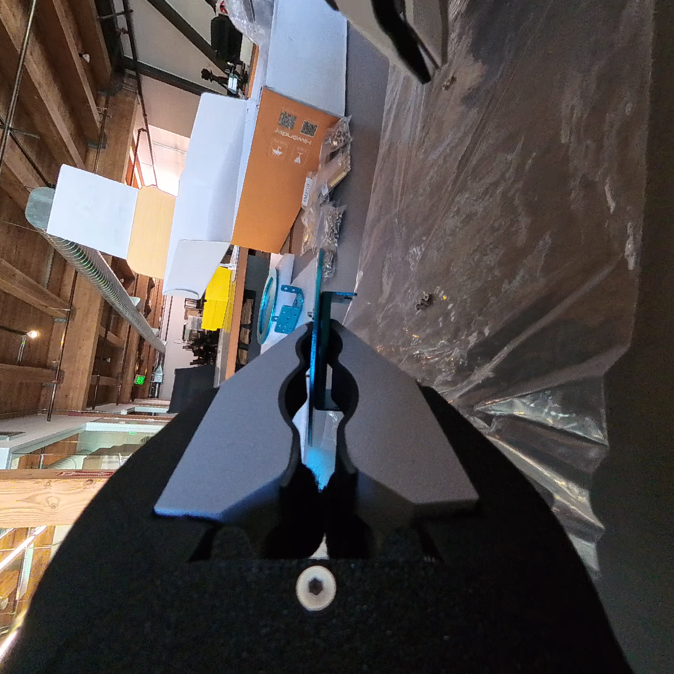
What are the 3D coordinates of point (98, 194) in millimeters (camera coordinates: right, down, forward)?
(-810, -479, 1130)

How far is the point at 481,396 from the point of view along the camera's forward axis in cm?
14.6

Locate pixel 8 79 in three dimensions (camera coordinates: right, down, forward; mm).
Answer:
(-3989, -3113, 4084)

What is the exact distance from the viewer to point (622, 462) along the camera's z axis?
9.7 cm

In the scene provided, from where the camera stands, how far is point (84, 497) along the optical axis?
2019mm

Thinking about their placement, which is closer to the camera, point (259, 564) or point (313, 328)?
point (259, 564)

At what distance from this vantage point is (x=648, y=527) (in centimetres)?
9.0

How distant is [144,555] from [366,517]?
0.042m

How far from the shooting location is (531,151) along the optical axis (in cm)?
14.5

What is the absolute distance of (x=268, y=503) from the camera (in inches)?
2.57

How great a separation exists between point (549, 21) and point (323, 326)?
15.7cm

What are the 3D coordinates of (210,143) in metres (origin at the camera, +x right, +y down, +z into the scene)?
(-0.291, -0.439, 0.778)

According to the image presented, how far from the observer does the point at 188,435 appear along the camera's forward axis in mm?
77

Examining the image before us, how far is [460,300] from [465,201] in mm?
51

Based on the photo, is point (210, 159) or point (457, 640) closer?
point (457, 640)

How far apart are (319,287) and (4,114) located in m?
6.343

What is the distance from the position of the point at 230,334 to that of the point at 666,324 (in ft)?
4.039

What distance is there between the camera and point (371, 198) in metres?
0.273

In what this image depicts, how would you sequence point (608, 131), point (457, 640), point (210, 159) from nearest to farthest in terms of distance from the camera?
1. point (457, 640)
2. point (608, 131)
3. point (210, 159)

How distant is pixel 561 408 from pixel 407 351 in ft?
0.306

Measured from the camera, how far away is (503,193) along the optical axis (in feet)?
0.508

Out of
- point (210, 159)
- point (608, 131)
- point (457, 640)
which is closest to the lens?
point (457, 640)

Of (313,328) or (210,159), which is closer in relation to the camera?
(313,328)
